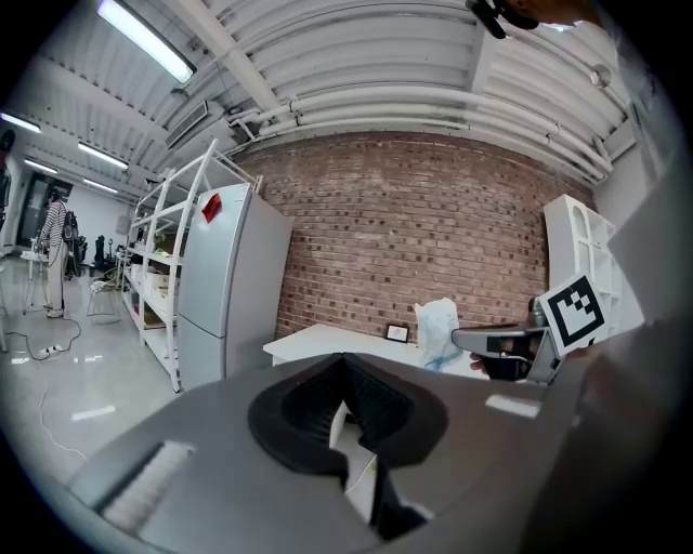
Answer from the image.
- the depth at the pale wad at (440, 331)?
[a] 56 millimetres
[b] 131 millimetres
[c] 200 millimetres
[d] 85 millimetres
- c
- the depth at the surface at (342, 258)?
[a] 579 millimetres
[b] 1214 millimetres
[c] 276 millimetres
- b
- the depth at the surface at (244, 317)?
[a] 553 millimetres
[b] 881 millimetres
- b
- the depth at the surface at (324, 126)?
[a] 1204 millimetres
[b] 729 millimetres
[c] 1987 millimetres
- a
- the depth at the surface at (422, 152)?
[a] 1139 millimetres
[b] 323 millimetres
[c] 492 millimetres
[d] 748 millimetres
- a
